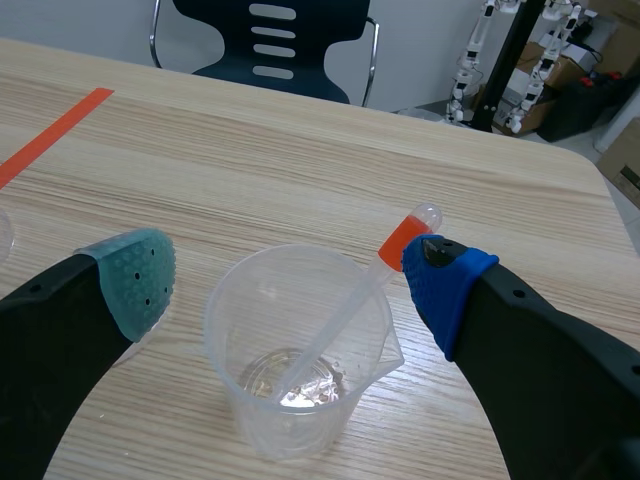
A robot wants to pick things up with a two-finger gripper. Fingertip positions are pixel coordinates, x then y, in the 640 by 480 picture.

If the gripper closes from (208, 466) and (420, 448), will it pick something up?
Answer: No

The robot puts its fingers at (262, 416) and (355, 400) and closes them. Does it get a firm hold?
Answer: No

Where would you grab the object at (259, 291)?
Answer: [[186, 359], [384, 423]]

